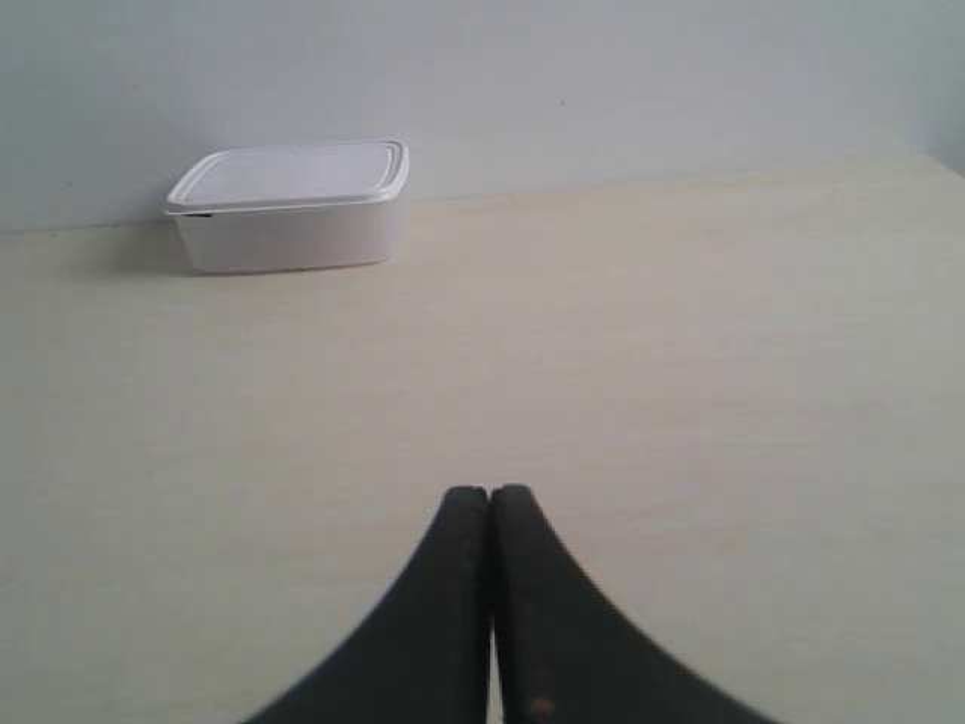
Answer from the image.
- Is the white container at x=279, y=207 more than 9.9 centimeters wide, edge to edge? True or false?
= true
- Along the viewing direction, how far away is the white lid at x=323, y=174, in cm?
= 62.2
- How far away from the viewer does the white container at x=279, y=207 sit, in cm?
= 58.2
